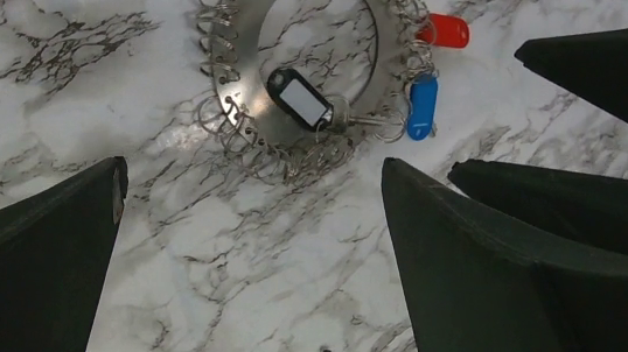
Input: Which is nearer to bumping into the top border of the picture: the red key at pixel (448, 29) or the blue key at pixel (420, 122)?
Output: The red key.
Input: If the gripper must move away from the blue key at pixel (420, 122), should it shift right or left in this view?
Output: Left.
Input: To grab the blue key at pixel (420, 122), should the gripper head left or right in the camera's view?
Output: Right.
